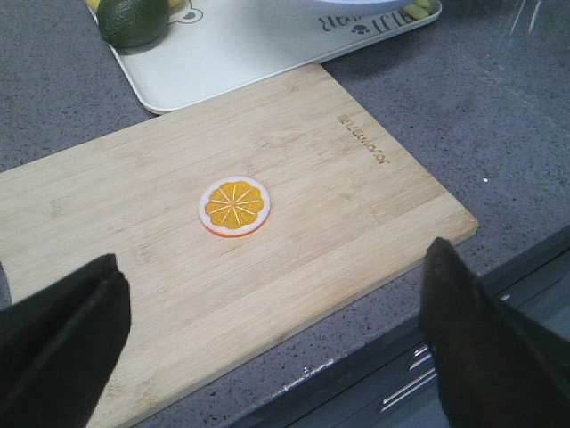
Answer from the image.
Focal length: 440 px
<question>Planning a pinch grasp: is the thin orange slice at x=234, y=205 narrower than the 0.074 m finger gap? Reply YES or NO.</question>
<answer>YES.</answer>
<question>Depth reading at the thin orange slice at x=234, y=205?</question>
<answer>0.346 m.</answer>
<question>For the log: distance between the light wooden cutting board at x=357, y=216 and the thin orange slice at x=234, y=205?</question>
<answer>0.097 m.</answer>
